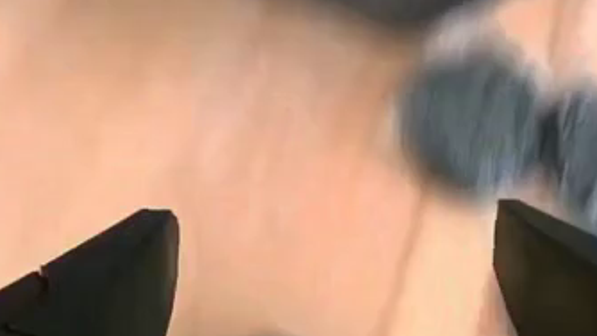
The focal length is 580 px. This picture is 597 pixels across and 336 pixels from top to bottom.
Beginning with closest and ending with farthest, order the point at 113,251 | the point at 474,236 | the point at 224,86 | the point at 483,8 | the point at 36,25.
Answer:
the point at 113,251 → the point at 36,25 → the point at 224,86 → the point at 474,236 → the point at 483,8

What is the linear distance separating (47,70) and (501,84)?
0.23 metres

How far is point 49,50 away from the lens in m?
0.23

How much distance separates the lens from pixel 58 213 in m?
0.22

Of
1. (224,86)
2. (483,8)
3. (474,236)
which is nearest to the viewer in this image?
(224,86)

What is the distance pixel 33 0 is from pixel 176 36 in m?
0.06

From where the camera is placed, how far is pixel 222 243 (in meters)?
0.25

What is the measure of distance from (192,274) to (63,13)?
0.404ft

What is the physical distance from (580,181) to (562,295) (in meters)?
0.25

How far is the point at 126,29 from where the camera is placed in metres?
0.25

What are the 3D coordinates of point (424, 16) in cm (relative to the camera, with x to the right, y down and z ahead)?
(6.9, -8.4, 31.6)

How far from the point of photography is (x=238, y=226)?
0.25m

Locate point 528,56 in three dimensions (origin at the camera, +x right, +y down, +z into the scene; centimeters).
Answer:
(13.7, -6.7, 34.4)

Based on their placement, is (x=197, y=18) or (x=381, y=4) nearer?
(x=197, y=18)

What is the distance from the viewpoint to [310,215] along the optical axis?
0.27m

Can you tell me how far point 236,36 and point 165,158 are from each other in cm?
6.9

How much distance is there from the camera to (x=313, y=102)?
0.28 metres

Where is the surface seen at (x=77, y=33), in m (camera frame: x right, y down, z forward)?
(-0.095, -0.058, 0.241)

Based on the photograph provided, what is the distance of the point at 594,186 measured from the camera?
314 millimetres

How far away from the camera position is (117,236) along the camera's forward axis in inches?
3.44

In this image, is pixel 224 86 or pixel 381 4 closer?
pixel 224 86

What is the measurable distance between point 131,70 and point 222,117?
0.04 meters
